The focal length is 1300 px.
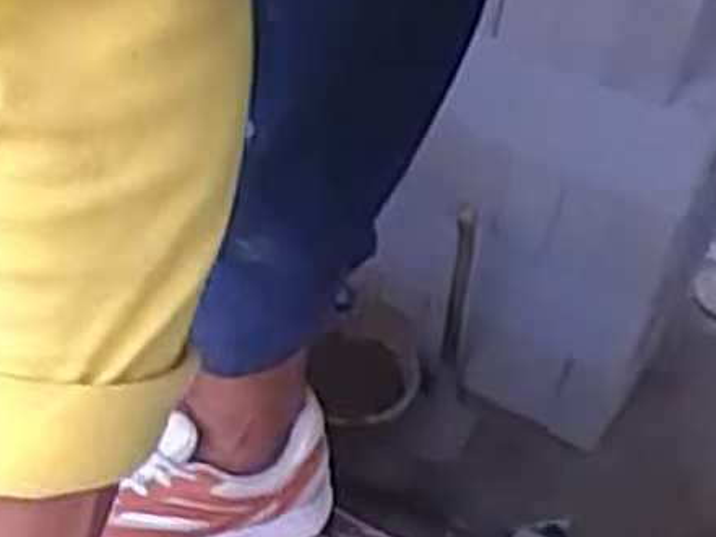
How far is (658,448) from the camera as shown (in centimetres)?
253.9

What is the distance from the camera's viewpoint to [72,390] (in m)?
0.382

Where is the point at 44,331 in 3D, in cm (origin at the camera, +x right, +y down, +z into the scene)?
(-9.5, 1.9, 38.4)

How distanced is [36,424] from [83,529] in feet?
0.142

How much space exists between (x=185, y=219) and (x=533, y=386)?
2.171 metres

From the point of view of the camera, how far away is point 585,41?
2147 mm

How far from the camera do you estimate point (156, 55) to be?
37.5cm

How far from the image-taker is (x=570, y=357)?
2.450 metres

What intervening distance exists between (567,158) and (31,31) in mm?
1904

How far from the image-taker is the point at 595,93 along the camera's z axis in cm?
214.2

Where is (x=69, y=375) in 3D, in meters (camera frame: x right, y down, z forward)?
(-0.087, 0.032, 0.382)

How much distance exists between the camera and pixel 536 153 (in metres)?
2.198

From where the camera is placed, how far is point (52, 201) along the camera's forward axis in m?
0.372

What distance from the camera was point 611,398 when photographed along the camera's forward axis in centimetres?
257.7

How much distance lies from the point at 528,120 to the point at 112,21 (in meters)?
1.838

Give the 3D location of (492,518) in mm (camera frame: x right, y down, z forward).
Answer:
(241, 458, 2434)
